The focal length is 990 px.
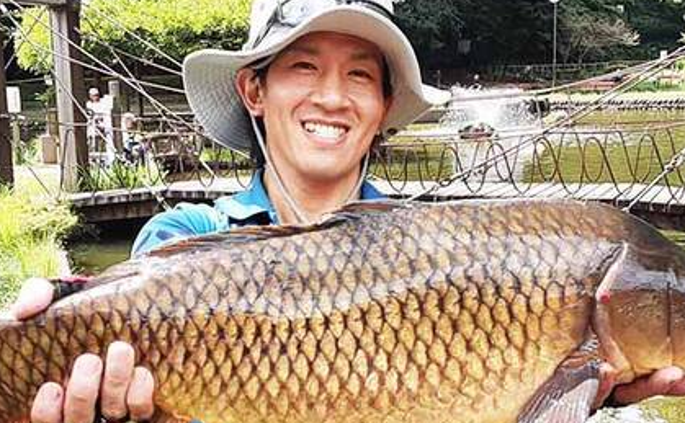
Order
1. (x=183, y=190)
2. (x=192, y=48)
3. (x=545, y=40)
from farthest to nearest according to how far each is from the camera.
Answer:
(x=545, y=40), (x=192, y=48), (x=183, y=190)

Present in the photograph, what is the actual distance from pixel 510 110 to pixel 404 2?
9.91 m

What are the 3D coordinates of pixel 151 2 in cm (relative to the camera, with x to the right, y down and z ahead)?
(-368, -402, 1910)

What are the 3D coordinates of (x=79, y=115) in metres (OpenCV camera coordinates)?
(-3.20, -1.17, 11.99)

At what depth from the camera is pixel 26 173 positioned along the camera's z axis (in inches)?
550

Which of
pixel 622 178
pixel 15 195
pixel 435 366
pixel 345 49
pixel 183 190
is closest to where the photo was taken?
pixel 435 366

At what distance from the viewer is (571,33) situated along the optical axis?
1602 inches

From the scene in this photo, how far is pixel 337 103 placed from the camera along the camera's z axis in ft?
5.88

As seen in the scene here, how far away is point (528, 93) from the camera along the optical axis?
10313mm

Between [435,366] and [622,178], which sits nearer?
[435,366]

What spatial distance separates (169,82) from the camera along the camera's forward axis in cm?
2425

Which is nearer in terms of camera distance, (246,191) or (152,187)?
(246,191)

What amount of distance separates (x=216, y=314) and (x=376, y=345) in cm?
24

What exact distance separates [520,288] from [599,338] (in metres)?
0.15

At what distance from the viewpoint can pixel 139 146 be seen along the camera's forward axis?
52.5 feet

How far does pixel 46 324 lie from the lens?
1.44 metres

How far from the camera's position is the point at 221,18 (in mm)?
18554

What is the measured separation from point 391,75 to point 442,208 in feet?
1.48

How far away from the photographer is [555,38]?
1544 inches

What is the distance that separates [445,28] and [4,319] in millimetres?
37973

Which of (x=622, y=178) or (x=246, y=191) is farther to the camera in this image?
(x=622, y=178)

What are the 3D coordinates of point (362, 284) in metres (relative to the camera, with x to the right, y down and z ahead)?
(0.03, 0.11, 1.50)

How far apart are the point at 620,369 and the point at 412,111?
30.0 inches
